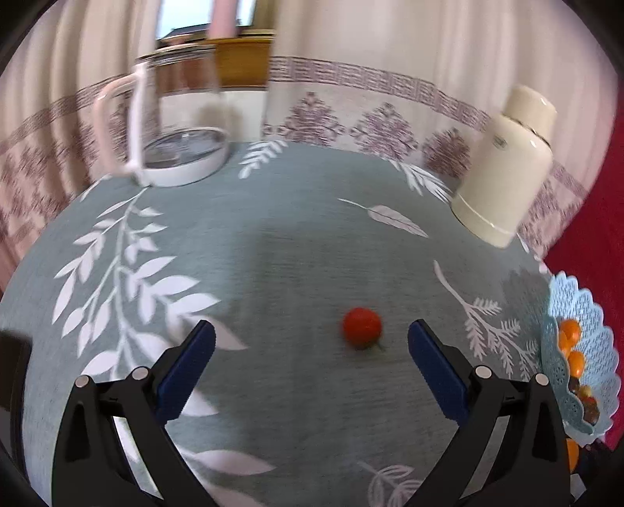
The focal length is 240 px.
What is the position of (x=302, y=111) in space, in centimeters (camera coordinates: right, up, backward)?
(-1.4, 27.7, -40.1)

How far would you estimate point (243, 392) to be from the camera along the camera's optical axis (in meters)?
0.122

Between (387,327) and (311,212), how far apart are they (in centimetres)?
14.5

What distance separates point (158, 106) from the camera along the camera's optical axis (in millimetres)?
367

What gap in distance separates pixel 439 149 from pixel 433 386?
0.560 m

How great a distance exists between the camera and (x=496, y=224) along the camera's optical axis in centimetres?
27.1

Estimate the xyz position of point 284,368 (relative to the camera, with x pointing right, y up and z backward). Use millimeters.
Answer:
(-16, -70, -137)

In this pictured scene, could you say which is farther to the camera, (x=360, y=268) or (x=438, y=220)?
(x=438, y=220)

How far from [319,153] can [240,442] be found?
1.319ft

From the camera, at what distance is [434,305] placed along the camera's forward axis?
18.6cm

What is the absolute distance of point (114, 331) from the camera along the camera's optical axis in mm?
126

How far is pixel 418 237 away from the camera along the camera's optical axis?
25.2 cm

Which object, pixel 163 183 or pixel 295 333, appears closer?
pixel 295 333

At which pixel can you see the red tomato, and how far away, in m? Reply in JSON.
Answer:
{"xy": [362, 327], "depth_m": 0.147}

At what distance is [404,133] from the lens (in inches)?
16.60

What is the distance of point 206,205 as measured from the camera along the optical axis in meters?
0.246

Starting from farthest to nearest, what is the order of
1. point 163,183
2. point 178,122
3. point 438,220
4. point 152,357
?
1. point 178,122
2. point 438,220
3. point 163,183
4. point 152,357

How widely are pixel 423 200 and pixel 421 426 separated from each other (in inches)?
12.18
